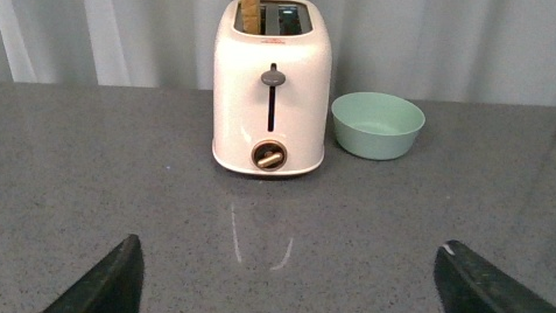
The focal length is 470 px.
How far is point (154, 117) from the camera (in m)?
0.703
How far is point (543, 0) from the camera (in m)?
0.669
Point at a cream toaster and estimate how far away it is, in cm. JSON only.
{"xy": [272, 76], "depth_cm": 45.7}
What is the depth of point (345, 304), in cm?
40.0
